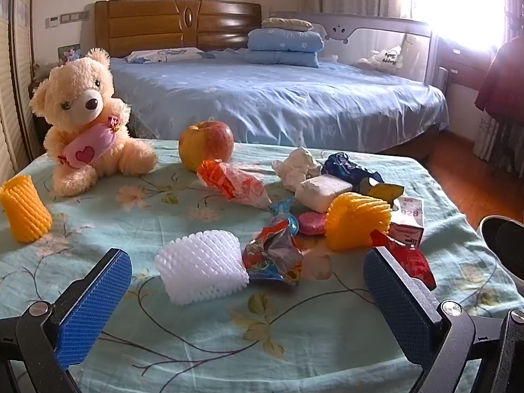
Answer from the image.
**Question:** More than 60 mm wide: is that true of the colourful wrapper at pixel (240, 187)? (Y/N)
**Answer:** N.

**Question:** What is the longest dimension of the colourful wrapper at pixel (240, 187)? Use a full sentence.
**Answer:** Judging from the image, the colourful wrapper at pixel (240, 187) is about 117 mm long.

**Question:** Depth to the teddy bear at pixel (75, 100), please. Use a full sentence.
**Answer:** In this image, the depth of the teddy bear at pixel (75, 100) is roughly 344 mm.

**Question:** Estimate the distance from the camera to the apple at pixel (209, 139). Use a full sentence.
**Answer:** From where the picture was taken, the apple at pixel (209, 139) is about 442 mm away.

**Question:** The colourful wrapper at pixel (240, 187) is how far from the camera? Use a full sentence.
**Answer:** Measured from the camera, the colourful wrapper at pixel (240, 187) is 383 mm away.

